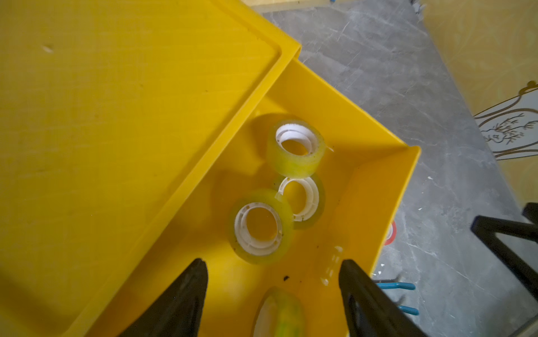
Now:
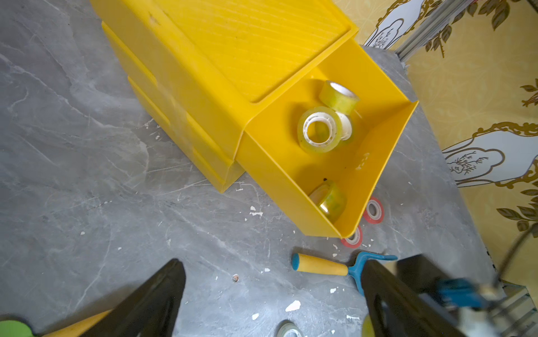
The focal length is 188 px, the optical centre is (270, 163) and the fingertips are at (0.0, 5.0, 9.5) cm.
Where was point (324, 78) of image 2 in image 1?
[275, 111]
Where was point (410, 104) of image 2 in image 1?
[407, 149]
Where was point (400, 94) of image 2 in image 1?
[388, 135]
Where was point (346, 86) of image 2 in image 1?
[306, 122]
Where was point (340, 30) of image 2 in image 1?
[265, 59]
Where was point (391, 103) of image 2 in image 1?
[377, 145]
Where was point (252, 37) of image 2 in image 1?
[74, 156]
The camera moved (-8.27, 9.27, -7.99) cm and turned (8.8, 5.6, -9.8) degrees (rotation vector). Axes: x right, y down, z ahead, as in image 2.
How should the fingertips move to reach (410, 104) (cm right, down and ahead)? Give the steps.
Match in image 1: (407, 149)
Lens distortion: small
With the camera's turn undone = (407, 149) rotated by (-8.8, -5.6, 9.8) degrees = (380, 199)
Disparity in y = 199 - 104 = 95 px
Pixels from centre = 199 - 163 = 36 px
Depth = (focal length * move down - pixels from centre * move ahead) / disparity = (188 * 9.27 - 36 * (-7.99)) / 95 = (1742.76 - (-287.64)) / 95 = 2030.4 / 95 = 21.4 cm
Right of the camera ≈ 16.0 cm
Down from the camera ≈ -6.2 cm
From the fingertips = (right, down, depth) - fingertips = (16.0, -6.2, 21.4) - (0.0, 5.0, 9.5) = (16.0, -11.2, 11.9) cm
Is that point where the fingertips would close? no
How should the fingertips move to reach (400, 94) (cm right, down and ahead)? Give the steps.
Match in image 1: (388, 135)
Lens distortion: small
With the camera's turn undone = (388, 135) rotated by (-8.8, -5.6, 9.8) degrees = (364, 182)
Disparity in y = 182 - 94 = 88 px
Pixels from centre = 182 - 163 = 19 px
Depth = (focal length * move down - pixels from centre * move ahead) / disparity = (188 * 9.27 - 19 * (-7.99)) / 88 = (1742.76 - (-151.81)) / 88 = 1894.57 / 88 = 21.5 cm
Right of the camera ≈ 14.9 cm
Down from the camera ≈ -7.4 cm
From the fingertips = (right, down, depth) - fingertips = (14.9, -7.4, 21.5) - (0.0, 5.0, 9.5) = (14.9, -12.4, 12.0) cm
Is that point where the fingertips would close? no
